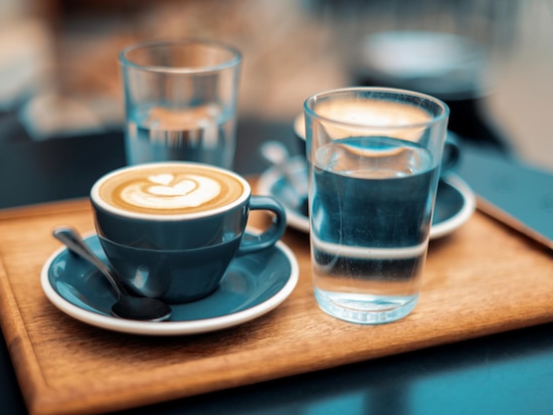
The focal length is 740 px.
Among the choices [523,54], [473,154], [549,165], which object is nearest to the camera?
[473,154]

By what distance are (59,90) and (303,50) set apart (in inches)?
50.9

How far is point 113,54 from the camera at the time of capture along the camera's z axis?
2688 millimetres

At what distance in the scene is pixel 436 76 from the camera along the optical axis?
5.95 feet

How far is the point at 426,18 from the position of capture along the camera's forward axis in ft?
12.5

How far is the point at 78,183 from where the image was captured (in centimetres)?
89

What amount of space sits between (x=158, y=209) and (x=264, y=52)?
9.01 ft

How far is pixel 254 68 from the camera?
9.95 feet

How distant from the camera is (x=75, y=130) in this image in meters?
2.02

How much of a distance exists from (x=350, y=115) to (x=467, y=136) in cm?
104

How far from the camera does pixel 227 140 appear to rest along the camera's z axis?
79cm

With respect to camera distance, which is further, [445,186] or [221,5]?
[221,5]

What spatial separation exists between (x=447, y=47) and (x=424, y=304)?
1535mm

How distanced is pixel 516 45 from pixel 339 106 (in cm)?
311

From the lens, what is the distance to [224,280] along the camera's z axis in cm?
61

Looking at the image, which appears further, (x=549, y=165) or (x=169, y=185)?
(x=549, y=165)

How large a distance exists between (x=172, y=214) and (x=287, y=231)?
8.7 inches

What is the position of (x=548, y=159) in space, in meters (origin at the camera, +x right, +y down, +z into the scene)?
(0.90, -0.16, 2.44)

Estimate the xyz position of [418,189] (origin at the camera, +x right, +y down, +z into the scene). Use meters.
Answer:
(0.10, -0.01, 0.53)

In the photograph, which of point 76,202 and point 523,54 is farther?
point 523,54

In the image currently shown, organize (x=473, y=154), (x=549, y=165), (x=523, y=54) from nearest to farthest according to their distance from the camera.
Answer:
(x=473, y=154) < (x=549, y=165) < (x=523, y=54)

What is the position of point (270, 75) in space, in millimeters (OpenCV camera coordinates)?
(-27, -553, 3080)

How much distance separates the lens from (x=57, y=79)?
2.58 meters
